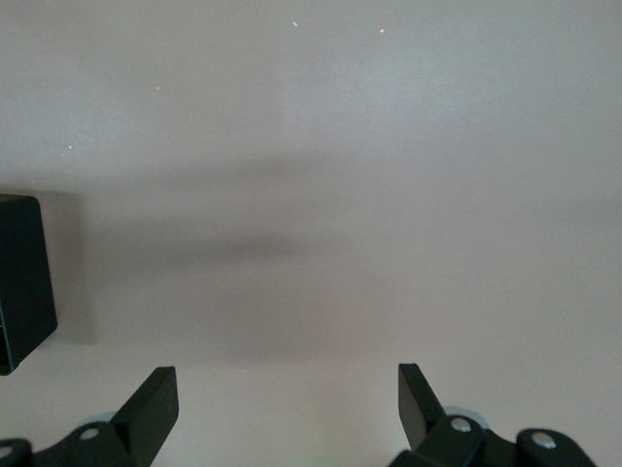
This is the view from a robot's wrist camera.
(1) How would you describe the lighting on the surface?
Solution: Dim and soft, with faint shadows.
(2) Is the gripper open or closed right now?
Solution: It's open.
(3) Which object lies further away from the lens, the spot at <350, 100> or the spot at <487, 328>?
Solution: The spot at <487, 328>.
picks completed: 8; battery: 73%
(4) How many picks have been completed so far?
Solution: 8 picks
(5) If you stretched a string from the box seen at <19, 293> straight to the spot at <132, 238>, how long would it be in mm? No need to be exact.
Solution: 161 mm.
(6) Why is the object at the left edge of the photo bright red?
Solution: It isn't red; the object at the left edge is black.
(7) Find out if the box seen at <19, 293> is farther than 700 mm from the camera
Solution: No.
